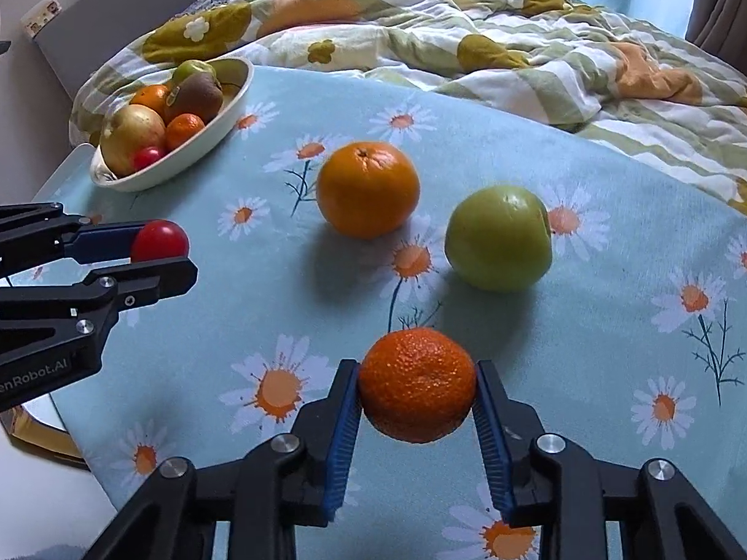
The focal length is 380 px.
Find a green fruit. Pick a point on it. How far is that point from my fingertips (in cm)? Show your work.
Where the fingertips would meet: pixel (416, 381), depth ≈ 12.9 cm
Green fruit: pixel (499, 242), depth ≈ 16.6 cm
Forward = object depth − fingertip depth = 16.6 − 12.9 = 3.7 cm
Right of the fingertips ≈ 3.7 cm
Down from the fingertips ≈ -5.2 cm
Total distance = √(forward² + right² + down²) = √(3.7² + 3.7² + (-5.2)²) = 7.4 cm
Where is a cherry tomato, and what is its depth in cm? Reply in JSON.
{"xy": [161, 239], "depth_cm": 14.3}
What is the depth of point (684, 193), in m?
0.226
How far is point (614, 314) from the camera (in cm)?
18.6
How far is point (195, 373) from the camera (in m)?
0.190
